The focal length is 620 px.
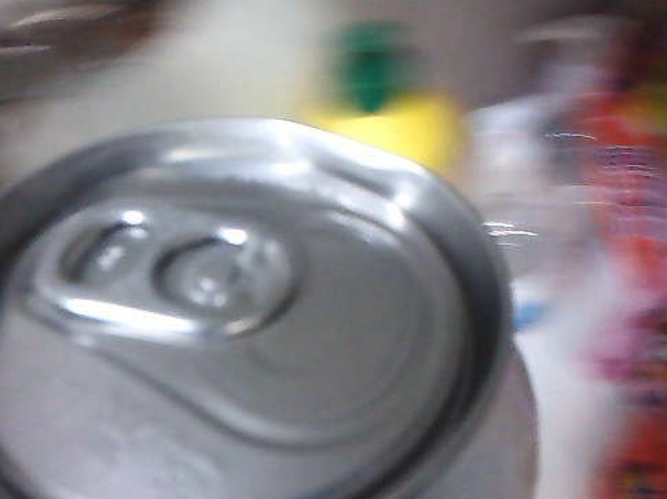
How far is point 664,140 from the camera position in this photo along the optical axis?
31.7 centimetres

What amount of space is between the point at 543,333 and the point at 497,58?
6.56 inches

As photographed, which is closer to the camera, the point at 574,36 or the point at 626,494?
the point at 626,494

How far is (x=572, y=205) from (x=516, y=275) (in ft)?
0.17

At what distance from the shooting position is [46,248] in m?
0.14

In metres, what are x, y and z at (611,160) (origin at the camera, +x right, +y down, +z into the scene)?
(0.138, -0.045, 0.318)

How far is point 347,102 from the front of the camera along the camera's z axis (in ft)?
0.76

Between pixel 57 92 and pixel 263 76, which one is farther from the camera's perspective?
pixel 263 76

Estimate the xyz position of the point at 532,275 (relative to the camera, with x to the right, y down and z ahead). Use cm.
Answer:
(11.2, 1.5, 35.5)

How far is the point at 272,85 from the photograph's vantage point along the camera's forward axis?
0.809ft

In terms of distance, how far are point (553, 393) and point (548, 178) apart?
12.4cm

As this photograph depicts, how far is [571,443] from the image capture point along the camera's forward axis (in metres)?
0.34

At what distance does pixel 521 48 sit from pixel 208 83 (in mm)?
213

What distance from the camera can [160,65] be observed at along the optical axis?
0.20 metres

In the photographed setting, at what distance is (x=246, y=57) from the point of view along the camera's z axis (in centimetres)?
23.0

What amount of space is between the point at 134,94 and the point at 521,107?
0.20m

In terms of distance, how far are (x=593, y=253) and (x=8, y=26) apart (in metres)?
0.34

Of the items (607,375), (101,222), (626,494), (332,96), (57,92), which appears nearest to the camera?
(101,222)

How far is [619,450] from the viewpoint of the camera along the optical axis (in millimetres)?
313

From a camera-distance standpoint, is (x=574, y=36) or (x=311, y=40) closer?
(x=311, y=40)

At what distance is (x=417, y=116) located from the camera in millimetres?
244

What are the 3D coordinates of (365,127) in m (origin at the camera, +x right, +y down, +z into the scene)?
(0.012, -0.046, 0.234)

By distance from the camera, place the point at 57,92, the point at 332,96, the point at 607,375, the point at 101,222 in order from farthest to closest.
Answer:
the point at 607,375 > the point at 332,96 > the point at 57,92 > the point at 101,222
